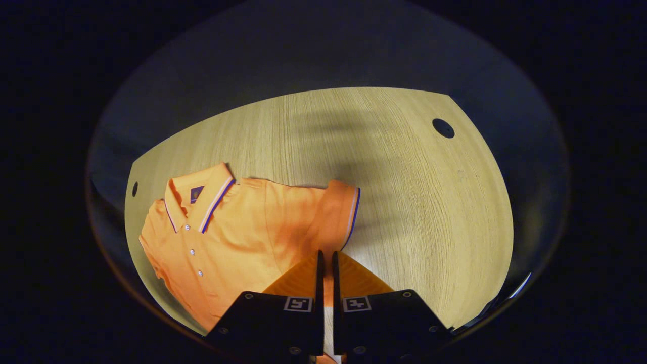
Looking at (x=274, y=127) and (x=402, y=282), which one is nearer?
(x=402, y=282)

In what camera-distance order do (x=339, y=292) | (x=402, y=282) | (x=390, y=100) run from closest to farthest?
(x=339, y=292) → (x=402, y=282) → (x=390, y=100)

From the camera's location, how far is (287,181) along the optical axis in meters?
0.222

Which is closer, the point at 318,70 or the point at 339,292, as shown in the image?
the point at 339,292

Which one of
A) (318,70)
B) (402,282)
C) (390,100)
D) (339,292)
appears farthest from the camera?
(390,100)

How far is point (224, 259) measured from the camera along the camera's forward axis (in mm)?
173

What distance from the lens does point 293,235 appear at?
0.186m

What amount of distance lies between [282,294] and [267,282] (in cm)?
12.8

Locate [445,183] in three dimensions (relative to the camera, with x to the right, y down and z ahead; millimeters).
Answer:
(195, -6, 208)

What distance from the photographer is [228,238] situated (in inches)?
7.32

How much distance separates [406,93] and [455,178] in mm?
238

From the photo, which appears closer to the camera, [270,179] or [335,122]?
[270,179]

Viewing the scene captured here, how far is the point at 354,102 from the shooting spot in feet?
0.889

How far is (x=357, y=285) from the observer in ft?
0.280

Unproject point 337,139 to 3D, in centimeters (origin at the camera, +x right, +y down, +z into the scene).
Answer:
(2.0, -8.3, 24.2)

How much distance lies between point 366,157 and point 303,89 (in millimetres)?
215

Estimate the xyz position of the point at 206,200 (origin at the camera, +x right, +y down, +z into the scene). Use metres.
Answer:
(-0.177, 0.024, 0.197)

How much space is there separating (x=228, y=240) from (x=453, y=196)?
1.140 ft

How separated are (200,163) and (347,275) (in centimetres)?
31.7

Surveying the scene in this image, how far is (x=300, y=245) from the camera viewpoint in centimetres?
17.9

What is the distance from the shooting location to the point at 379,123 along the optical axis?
0.251 m

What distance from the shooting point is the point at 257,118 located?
0.880 ft

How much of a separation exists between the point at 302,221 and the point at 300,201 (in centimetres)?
2.8
